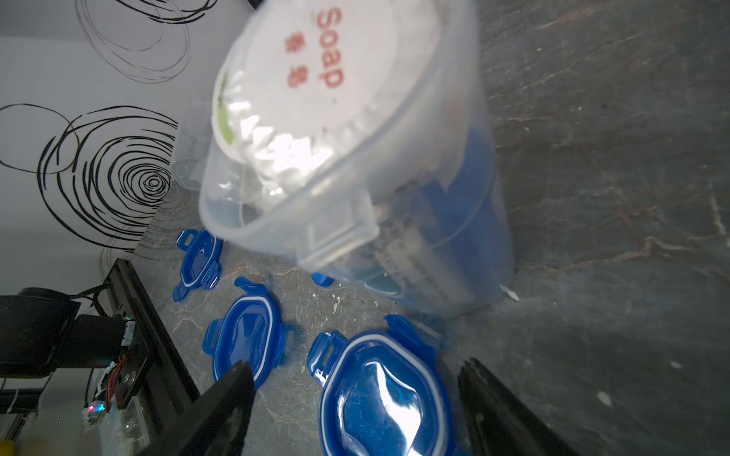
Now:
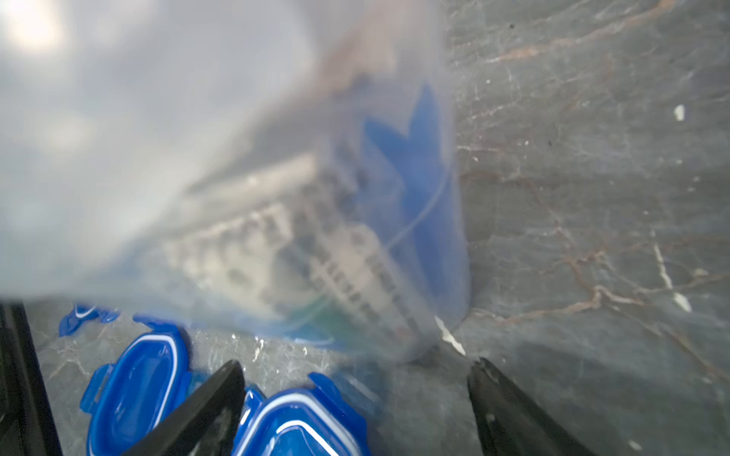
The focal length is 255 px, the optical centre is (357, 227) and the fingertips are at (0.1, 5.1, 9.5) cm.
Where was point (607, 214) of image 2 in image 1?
[662, 170]
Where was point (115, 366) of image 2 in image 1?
[223, 320]
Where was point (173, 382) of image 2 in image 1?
[271, 329]
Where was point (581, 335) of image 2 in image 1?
[629, 280]
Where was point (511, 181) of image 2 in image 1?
[563, 147]
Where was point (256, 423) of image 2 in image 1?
[343, 356]
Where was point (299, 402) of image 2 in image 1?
[377, 340]
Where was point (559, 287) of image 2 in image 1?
[609, 240]
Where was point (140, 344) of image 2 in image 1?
[240, 303]
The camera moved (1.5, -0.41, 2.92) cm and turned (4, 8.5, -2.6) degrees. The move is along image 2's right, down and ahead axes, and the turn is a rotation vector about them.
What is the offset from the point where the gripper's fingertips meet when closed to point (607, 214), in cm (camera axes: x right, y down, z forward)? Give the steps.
Match in image 1: (662, 170)
Lens distortion: small
With the camera's turn undone = (662, 170) rotated by (-4, -8.5, 2.6) degrees = (583, 206)
Parallax in x = 583 - 607 = -24 px
Pixels from centre = 583 - 357 = 226 px
Depth = (focal length * move right - pixels from centre * move ahead) / parallax = (255 * 1.5 - 226 * 2.92) / (-24) = (382.5 - 659.92) / (-24) = -277.42 / (-24) = 11.6 cm
Right of the camera = (x - centre x) * depth / focal length = (607 - 357) * 11.6 / 255 = 11.4 cm
Down from the camera = (y - centre y) * depth / focal length = (214 - 227) * 11.6 / 255 = -0.6 cm
Offset = (right, down, depth) - fingertips = (11.4, -0.6, 11.6) - (0.1, 5.1, 9.5) = (11.3, -5.7, 2.1) cm
Would the fingertips close on that exact spot? no
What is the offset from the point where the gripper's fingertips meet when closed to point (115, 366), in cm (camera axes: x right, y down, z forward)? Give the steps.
Match in image 1: (223, 320)
Lens distortion: small
With the camera's turn undone = (223, 320) rotated by (-4, -8.5, 2.6) degrees = (160, 343)
Parallax in x = 160 - 115 = 45 px
Pixels from centre = 160 - 357 = -197 px
Depth = (focal length * move right - pixels from centre * move ahead) / parallax = (255 * 1.5 - (-197) * 2.92) / 45 = (382.5 - (-575.24)) / 45 = 957.74 / 45 = 21.3 cm
Right of the camera ≈ -20.2 cm
Down from the camera ≈ 10.9 cm
Offset = (right, down, depth) - fingertips = (-20.2, 10.9, 21.3) - (0.1, 5.1, 9.5) = (-20.3, 5.8, 11.8) cm
Would the fingertips close on that exact spot? no
